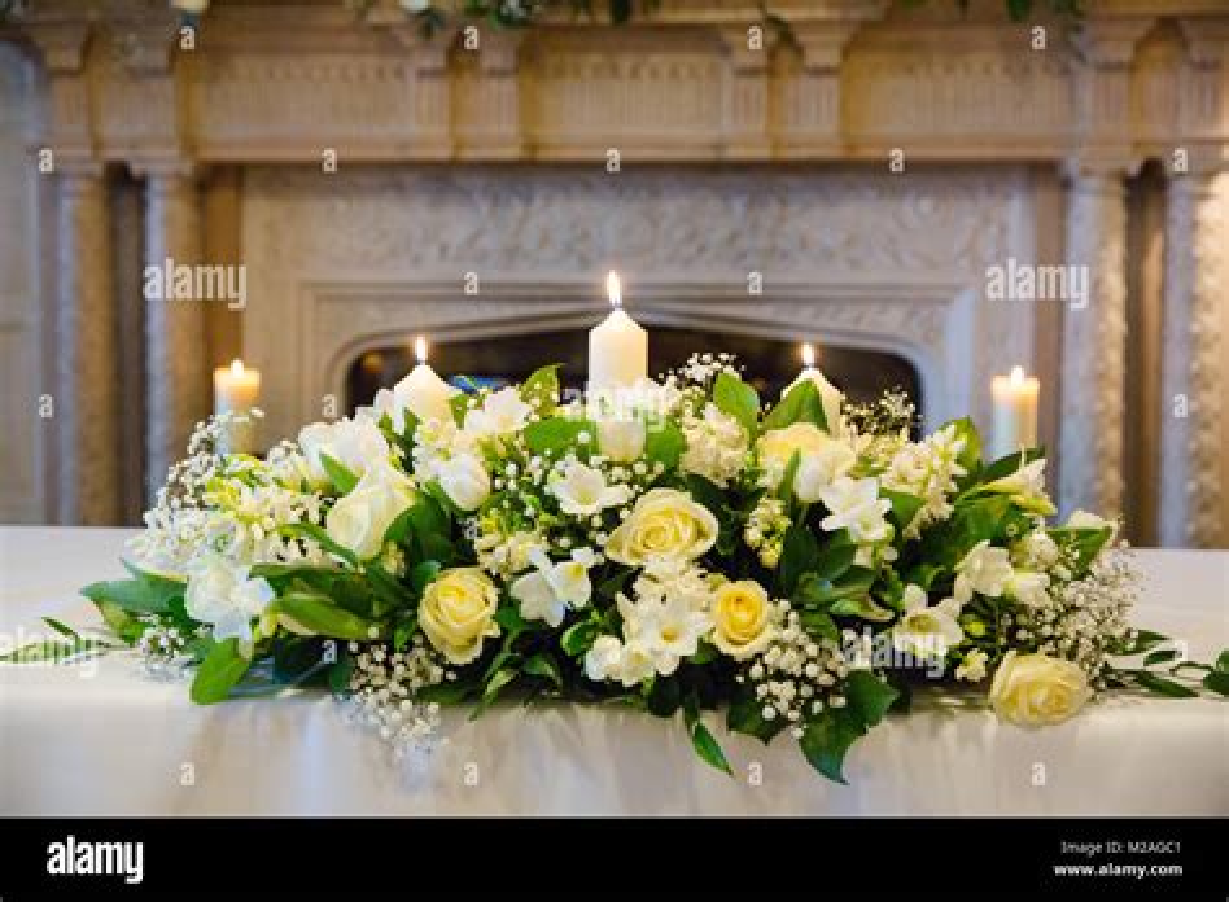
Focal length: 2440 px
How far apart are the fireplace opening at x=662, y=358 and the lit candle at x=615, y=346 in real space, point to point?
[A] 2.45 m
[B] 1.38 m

[A] 2.45 m

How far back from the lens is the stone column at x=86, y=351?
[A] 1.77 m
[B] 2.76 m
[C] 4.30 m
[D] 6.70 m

[C] 4.30 m

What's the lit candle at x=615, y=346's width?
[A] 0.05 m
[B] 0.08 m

[A] 0.05 m

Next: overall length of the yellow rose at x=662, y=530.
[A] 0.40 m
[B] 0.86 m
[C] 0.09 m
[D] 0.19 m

[C] 0.09 m

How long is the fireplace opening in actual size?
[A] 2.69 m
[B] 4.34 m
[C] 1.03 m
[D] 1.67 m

[C] 1.03 m

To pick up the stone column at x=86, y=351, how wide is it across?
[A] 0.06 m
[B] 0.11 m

[B] 0.11 m

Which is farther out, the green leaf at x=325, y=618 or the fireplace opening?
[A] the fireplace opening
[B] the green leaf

[A] the fireplace opening

